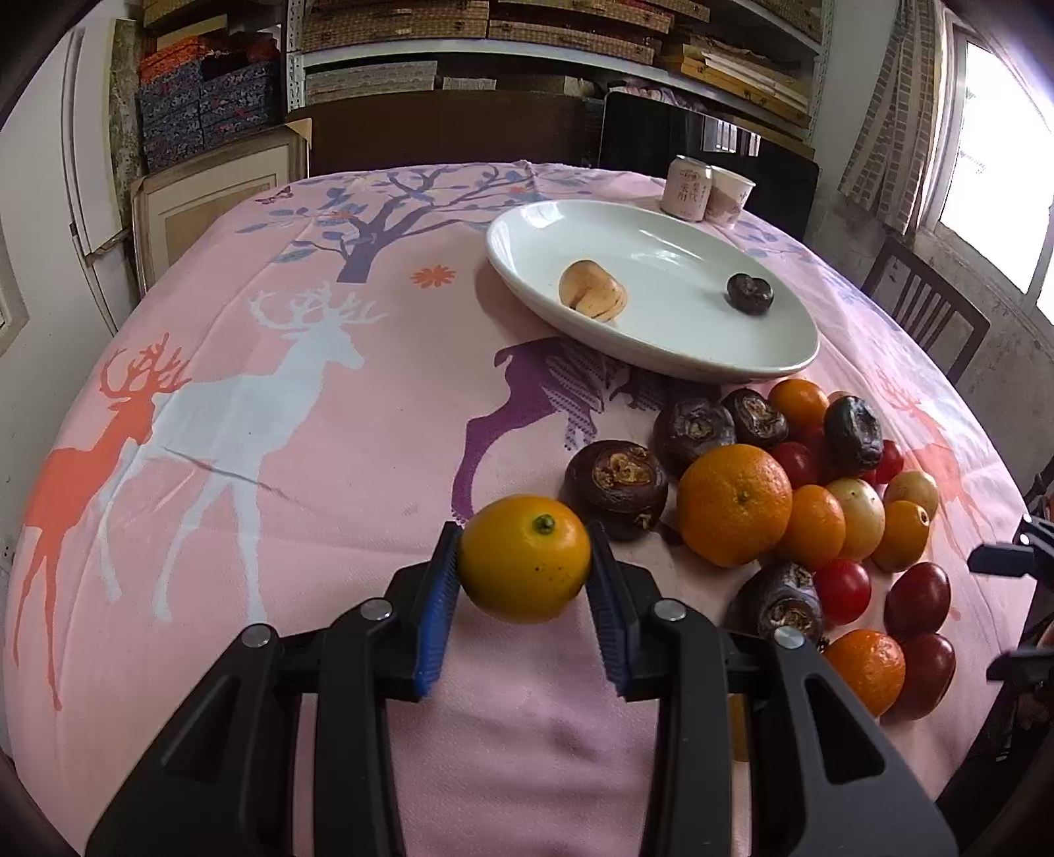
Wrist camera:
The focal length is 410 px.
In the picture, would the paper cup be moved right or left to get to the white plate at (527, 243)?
left
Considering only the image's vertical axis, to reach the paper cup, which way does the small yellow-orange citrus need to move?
up
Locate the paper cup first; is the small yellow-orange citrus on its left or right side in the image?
left
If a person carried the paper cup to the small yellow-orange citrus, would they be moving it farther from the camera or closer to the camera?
closer
